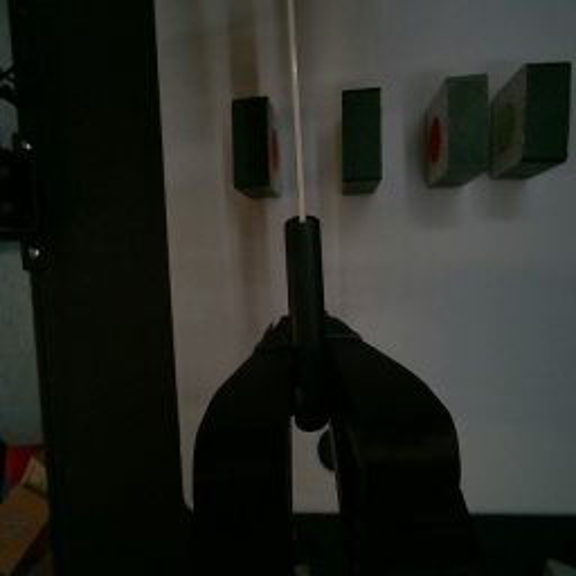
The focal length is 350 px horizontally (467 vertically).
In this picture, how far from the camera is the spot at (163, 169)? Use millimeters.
about 244 mm
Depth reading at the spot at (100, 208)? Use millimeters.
about 249 mm
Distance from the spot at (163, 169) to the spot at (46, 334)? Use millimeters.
about 124 mm
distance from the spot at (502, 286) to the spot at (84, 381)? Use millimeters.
about 288 mm
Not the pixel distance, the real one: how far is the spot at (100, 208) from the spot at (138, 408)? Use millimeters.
about 110 mm
